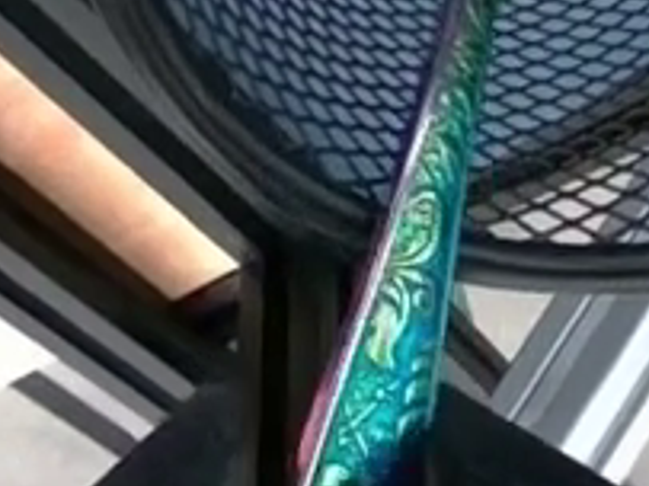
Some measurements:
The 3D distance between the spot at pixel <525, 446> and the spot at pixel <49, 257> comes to 14.7 centimetres.
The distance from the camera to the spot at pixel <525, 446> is 8.5 centimetres.
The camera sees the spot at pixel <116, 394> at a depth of 23.5 centimetres.
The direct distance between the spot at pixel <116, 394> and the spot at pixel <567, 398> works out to 11.1 centimetres.
